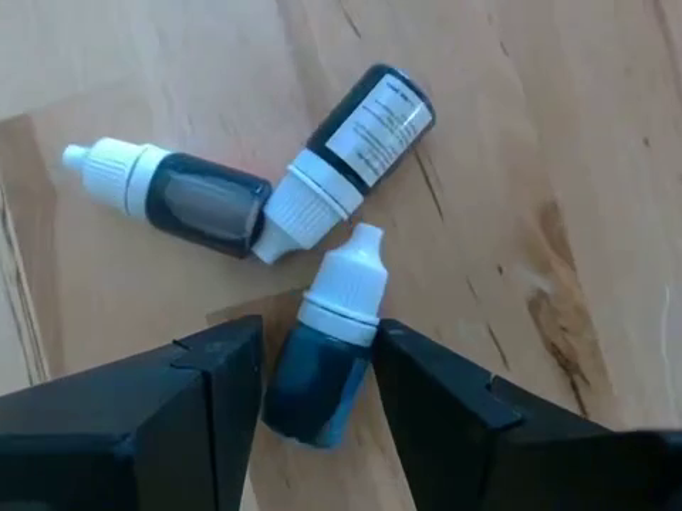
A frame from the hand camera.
Q1. Tell me whether the cap at <344, 297> is above or below the gripper axis in the wrist view, and how far. No need to be exact. Write numbers in words.
A1. up: thirteen millimetres

Q2. Give me the fingertip distance to the blue-tipped bottle at <324, 355>. No need to be exact. Write numbers in words.
A2. thirteen millimetres

